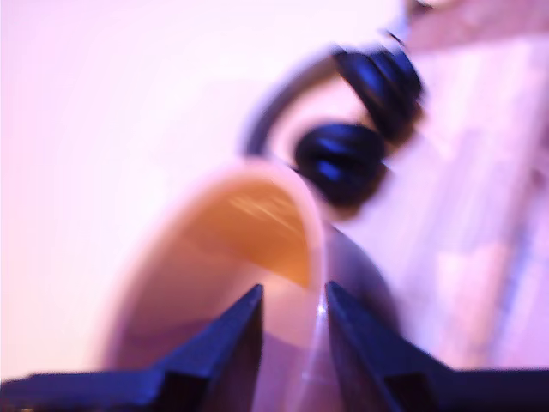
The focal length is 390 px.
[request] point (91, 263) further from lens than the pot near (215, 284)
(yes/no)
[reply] yes
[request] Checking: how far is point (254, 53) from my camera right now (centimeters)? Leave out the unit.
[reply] 44.5
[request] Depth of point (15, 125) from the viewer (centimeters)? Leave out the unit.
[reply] 30.6
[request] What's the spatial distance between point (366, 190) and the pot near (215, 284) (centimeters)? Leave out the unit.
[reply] 13.0
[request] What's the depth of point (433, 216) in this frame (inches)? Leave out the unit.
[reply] 10.4
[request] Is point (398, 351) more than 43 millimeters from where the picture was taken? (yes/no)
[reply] yes
